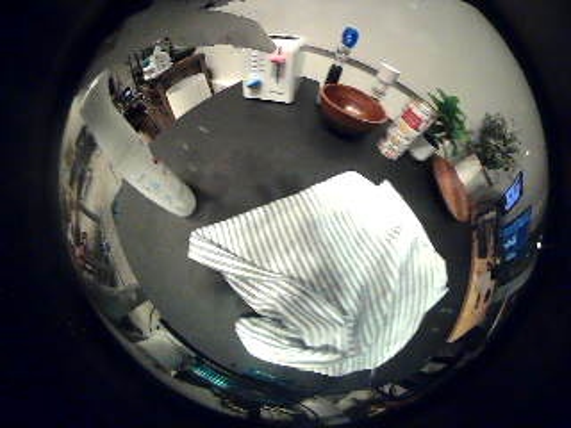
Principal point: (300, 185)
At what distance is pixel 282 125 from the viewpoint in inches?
13.00

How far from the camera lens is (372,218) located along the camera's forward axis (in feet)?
0.71

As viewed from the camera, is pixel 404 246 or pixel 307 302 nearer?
pixel 307 302

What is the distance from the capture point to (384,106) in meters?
0.49

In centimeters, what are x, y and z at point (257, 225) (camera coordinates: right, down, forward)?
(-7.4, 7.3, 20.4)

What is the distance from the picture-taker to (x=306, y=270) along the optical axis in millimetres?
183

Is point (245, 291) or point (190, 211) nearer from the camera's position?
point (245, 291)

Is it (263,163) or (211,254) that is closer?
(211,254)

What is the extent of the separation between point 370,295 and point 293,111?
455 mm

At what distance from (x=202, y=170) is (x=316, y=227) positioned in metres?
0.25

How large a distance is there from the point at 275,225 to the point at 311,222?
2.33 inches

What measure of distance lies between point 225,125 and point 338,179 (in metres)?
0.31

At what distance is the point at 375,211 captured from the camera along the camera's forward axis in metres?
0.22

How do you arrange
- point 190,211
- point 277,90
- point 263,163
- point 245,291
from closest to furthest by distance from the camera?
point 245,291 < point 190,211 < point 263,163 < point 277,90

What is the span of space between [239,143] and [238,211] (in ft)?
0.51

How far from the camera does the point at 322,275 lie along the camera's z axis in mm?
182

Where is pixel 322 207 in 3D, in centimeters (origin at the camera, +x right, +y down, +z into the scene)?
(3.3, 4.8, 23.3)

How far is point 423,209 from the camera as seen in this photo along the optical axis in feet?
0.93

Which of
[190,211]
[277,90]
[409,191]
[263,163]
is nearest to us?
[190,211]

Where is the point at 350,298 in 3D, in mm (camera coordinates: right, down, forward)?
(75, 190, 162)

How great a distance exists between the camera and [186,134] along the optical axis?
0.898 feet

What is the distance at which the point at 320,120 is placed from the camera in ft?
1.20

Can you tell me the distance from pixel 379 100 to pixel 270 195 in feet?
1.41
